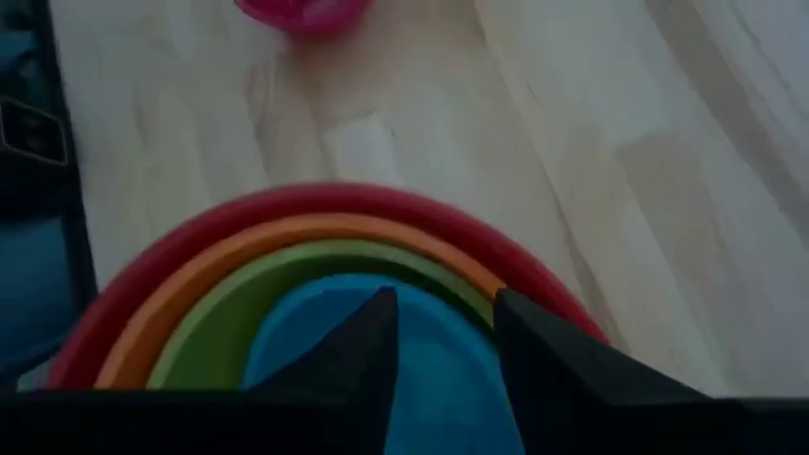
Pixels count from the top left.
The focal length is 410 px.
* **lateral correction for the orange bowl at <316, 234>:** left
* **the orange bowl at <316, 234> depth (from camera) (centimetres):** 18
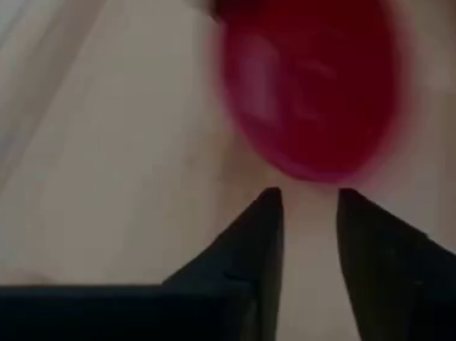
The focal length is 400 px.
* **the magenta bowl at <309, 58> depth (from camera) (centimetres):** 18
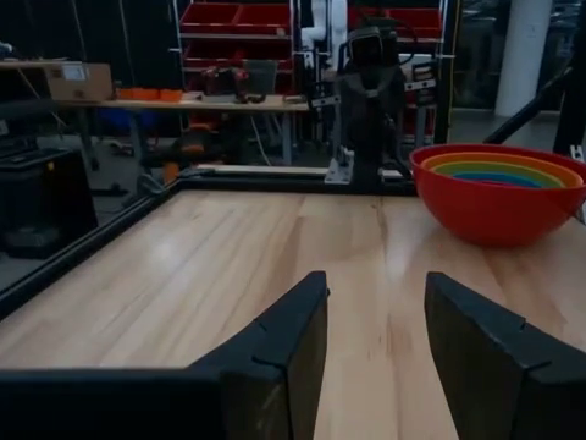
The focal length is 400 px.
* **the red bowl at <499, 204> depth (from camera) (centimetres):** 49
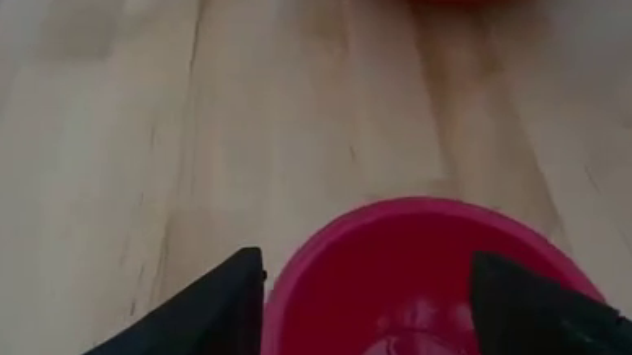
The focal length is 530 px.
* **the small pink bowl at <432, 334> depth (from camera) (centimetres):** 22
